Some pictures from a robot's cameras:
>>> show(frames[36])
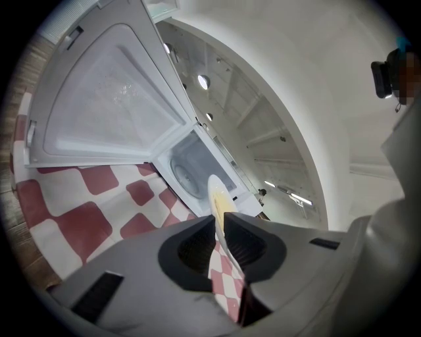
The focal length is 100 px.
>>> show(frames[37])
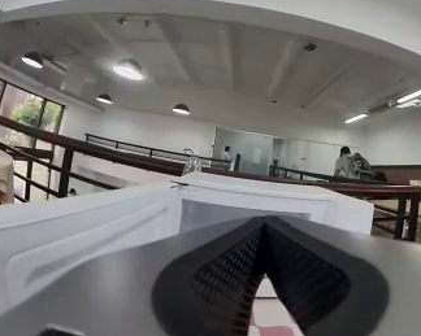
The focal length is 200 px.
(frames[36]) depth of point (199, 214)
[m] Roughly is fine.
Close to 0.4 m.

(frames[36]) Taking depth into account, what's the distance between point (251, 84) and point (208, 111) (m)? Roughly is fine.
2.3 m

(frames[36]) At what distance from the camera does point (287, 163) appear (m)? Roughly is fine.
2.9 m.

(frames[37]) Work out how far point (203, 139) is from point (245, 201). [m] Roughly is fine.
4.0 m

